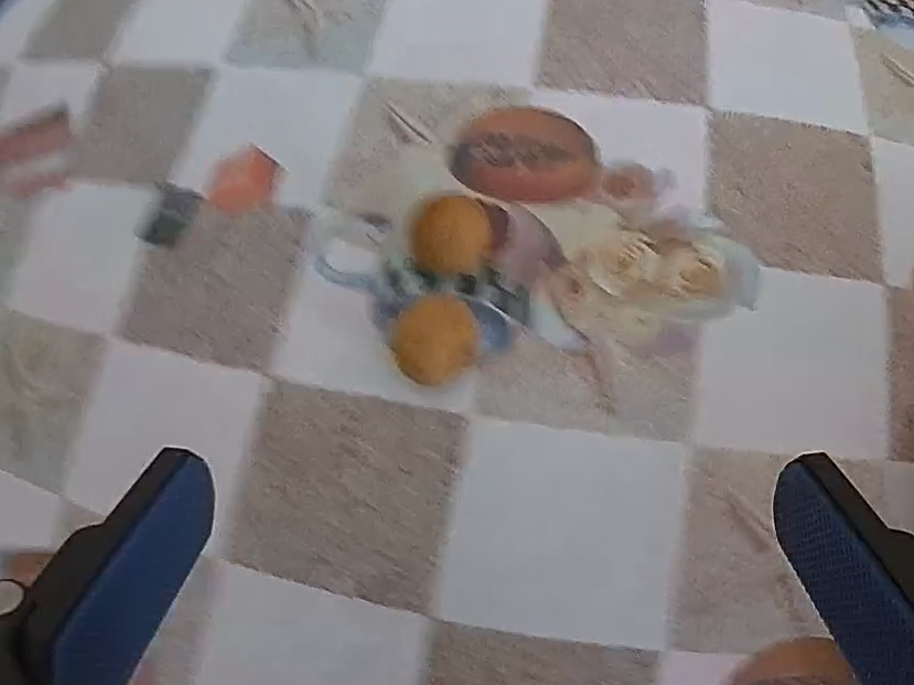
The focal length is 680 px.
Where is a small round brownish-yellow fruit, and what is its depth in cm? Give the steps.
Position in the image: (436, 336)
Opposite edges: (398, 365), (472, 312)
Apparent size = √((472 − 398)² + (365 − 312)²) = 91 px
Actual size ≈ 2.6 cm
Depth = focal length × actual size / apparent size = 680 × 2.6 / 91 = 19.4 cm
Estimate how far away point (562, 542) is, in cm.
17.8
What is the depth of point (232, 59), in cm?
26.7
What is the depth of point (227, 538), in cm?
18.3
